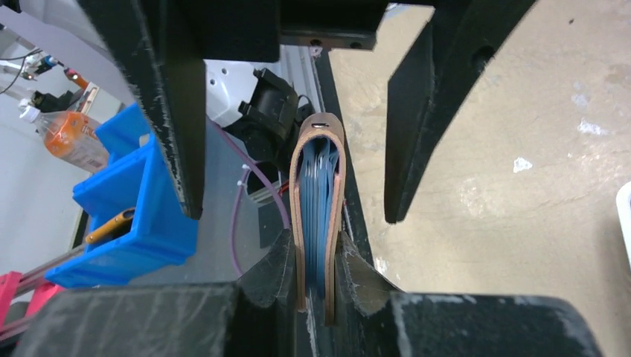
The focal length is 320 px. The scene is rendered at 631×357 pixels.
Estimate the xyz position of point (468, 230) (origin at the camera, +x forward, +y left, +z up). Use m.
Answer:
(0.331, -0.151, -0.049)

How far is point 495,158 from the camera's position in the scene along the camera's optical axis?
0.35 m

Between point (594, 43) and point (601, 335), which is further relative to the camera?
point (594, 43)

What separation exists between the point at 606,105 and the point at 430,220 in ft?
0.67

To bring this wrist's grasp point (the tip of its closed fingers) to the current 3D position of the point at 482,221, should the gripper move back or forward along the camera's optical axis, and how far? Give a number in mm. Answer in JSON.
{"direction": "forward", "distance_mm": 180}

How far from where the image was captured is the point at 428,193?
1.215 ft

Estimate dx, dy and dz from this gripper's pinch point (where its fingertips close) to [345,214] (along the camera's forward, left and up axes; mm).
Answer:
(263, -32, -14)

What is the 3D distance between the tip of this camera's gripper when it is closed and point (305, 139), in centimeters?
5.7

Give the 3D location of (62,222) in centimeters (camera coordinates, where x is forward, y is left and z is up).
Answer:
(231.7, 187.9, -28.4)

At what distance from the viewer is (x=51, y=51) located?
616mm

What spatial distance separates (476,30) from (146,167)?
1.589 feet

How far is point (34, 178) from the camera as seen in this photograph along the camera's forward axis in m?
2.24

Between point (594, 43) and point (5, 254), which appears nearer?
point (594, 43)

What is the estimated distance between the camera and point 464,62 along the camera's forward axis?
4.25 inches

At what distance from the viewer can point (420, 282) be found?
1.091ft

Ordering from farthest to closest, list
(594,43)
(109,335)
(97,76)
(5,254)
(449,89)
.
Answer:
(5,254) > (97,76) > (594,43) > (449,89) > (109,335)

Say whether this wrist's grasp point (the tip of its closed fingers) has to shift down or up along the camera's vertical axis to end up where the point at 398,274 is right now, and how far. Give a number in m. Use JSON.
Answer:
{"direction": "down", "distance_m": 0.073}

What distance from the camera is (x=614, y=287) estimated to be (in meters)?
0.26

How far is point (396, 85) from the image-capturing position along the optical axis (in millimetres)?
147

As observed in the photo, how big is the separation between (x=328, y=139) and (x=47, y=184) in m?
2.94

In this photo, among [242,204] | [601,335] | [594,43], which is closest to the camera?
[601,335]

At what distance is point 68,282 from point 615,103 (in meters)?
0.76

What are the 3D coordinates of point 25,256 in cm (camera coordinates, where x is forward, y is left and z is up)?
(209.3, 194.1, -48.5)

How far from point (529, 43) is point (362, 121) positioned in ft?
0.74

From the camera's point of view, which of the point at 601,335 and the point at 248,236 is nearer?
the point at 601,335

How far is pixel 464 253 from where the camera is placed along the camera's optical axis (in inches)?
12.75

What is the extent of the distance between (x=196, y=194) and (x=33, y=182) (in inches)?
112.54
